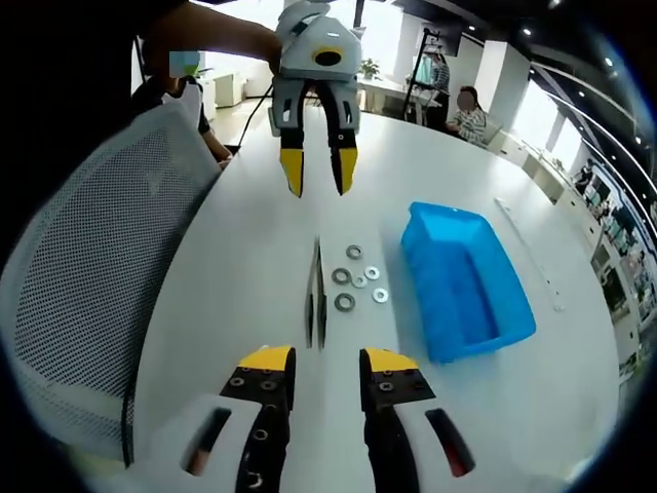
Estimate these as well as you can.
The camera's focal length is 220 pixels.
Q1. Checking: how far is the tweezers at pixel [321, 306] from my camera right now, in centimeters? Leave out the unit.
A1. 19.0

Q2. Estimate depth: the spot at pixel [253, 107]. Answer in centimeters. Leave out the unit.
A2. 307.1

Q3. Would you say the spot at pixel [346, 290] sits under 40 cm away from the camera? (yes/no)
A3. Yes.

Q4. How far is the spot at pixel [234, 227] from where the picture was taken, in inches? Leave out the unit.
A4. 9.4

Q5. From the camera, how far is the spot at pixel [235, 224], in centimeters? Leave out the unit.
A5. 24.3

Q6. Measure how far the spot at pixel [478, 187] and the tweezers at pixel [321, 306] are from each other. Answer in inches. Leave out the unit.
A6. 18.4

